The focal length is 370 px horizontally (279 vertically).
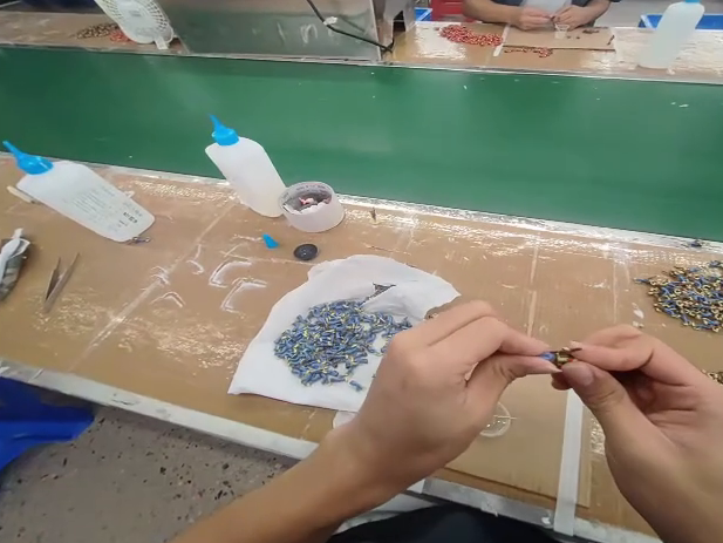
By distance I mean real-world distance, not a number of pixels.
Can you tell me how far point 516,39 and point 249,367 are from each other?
3.982 ft

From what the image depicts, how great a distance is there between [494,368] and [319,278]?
313 mm

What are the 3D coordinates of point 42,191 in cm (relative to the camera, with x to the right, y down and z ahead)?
(-38.9, -13.4, 50.5)

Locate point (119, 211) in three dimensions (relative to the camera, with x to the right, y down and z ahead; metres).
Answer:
(-0.344, -0.117, 0.578)

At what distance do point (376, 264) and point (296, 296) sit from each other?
11.1cm

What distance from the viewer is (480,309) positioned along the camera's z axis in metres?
0.197

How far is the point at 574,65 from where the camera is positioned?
0.781 meters

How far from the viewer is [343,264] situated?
0.472 meters

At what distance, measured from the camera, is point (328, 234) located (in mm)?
555

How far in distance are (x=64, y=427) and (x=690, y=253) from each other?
5.470 feet

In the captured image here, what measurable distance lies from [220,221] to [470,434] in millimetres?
547

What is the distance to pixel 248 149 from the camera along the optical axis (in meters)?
0.486

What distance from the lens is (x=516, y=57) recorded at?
840 mm

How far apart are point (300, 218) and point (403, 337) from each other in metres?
0.394

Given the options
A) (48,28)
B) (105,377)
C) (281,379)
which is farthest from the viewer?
(48,28)

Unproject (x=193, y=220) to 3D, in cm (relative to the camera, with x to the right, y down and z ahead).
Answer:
(-26.4, -11.2, 62.7)

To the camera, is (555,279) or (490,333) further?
(555,279)

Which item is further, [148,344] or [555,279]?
[148,344]

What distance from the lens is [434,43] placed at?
3.105 ft

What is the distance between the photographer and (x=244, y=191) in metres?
0.534

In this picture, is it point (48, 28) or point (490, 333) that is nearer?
point (490, 333)

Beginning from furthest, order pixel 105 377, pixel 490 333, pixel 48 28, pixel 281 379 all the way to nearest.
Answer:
1. pixel 48 28
2. pixel 105 377
3. pixel 281 379
4. pixel 490 333

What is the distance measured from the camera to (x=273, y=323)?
477 mm
